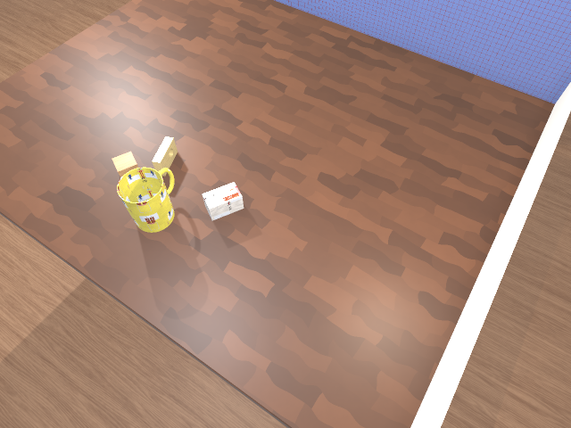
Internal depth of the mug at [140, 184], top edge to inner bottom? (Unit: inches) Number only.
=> 4.7
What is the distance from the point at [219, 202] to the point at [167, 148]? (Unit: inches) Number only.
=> 8.8
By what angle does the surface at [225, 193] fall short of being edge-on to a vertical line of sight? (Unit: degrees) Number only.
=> 90
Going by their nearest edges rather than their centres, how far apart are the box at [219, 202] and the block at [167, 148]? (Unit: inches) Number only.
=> 5.8
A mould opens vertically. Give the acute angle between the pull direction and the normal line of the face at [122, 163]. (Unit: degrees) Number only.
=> 1
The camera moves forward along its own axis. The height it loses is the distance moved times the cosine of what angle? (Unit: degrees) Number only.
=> 34
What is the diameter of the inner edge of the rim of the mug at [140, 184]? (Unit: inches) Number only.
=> 3.7
